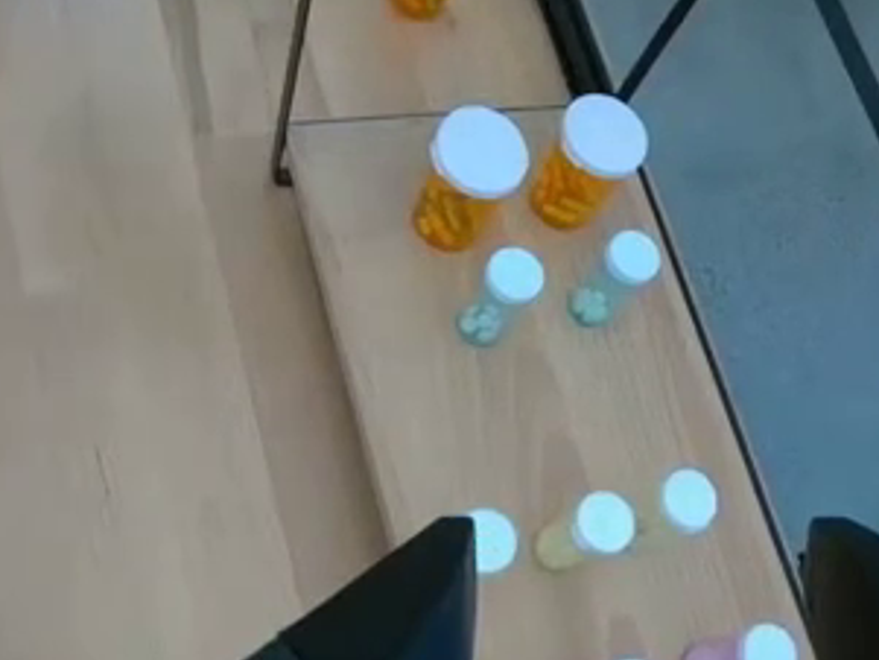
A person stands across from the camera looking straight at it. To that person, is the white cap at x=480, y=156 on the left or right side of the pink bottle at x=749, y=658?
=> right
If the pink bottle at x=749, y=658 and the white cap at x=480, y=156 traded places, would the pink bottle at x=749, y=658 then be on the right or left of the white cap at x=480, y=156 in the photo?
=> left
